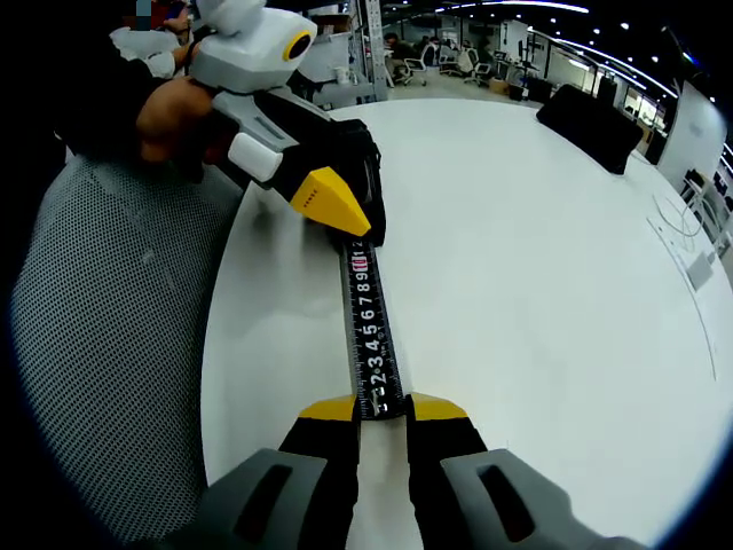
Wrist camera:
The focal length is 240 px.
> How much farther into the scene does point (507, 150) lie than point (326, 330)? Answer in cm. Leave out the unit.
11.6
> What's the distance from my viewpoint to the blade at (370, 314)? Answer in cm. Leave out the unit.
14.1
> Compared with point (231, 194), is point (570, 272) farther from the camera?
no
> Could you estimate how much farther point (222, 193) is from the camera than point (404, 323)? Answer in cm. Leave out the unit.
9.5
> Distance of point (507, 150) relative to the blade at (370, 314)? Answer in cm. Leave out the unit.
30.4
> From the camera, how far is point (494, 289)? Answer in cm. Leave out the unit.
15.6
